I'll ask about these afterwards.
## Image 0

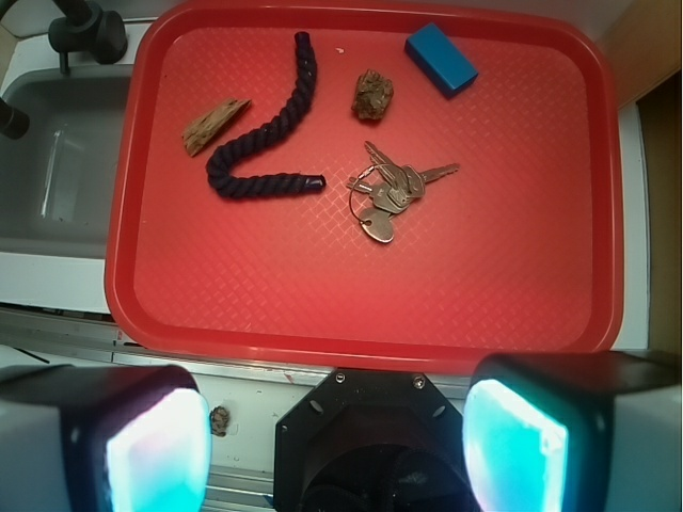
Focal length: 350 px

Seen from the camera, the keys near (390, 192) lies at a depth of 275 mm.
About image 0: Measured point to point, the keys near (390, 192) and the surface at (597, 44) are 245 mm apart.
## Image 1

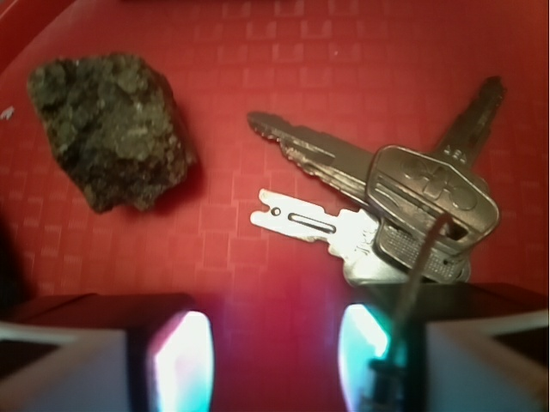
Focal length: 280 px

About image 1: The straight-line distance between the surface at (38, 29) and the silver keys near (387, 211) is 130 mm.
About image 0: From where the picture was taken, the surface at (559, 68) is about 288 mm away.
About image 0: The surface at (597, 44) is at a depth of 289 mm.
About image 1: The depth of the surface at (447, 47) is 75 mm.
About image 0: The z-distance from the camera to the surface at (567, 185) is 278 mm.
